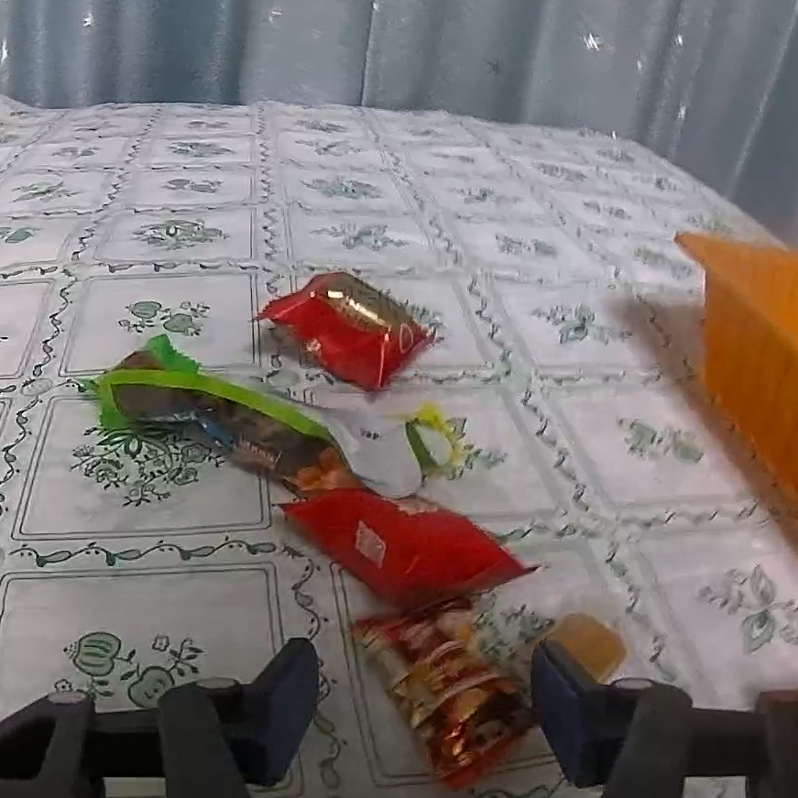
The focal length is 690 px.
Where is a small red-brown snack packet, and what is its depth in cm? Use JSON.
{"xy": [344, 322], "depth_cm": 25.9}
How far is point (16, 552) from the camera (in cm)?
18.2
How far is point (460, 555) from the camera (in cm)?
18.1
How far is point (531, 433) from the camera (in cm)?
26.5
